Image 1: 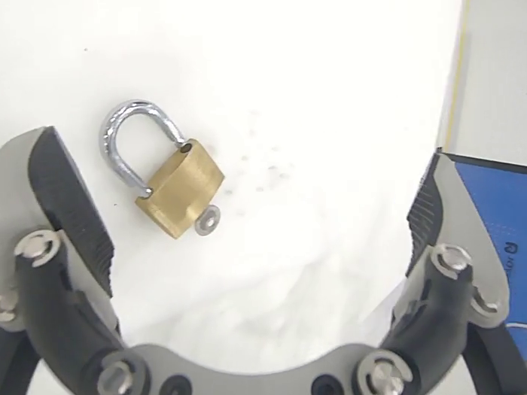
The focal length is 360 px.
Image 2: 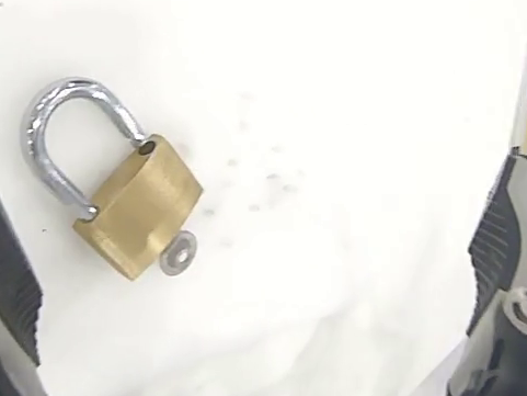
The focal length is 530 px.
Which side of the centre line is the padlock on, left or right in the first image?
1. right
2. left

2

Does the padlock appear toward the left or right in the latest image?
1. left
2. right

1

